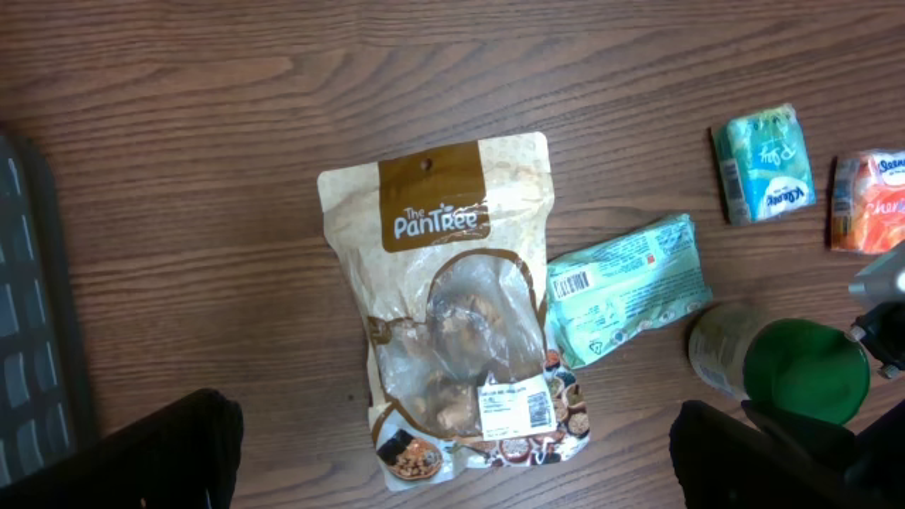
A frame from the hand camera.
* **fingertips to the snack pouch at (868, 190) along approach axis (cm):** 25.0
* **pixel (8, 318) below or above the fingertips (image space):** above
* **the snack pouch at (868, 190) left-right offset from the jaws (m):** right 0.303
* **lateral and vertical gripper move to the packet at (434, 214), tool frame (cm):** left 1.2, down 3.2
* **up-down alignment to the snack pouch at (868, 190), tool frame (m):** down 0.031
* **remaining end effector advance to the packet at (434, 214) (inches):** 7.9
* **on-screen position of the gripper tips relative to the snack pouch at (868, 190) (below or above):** below
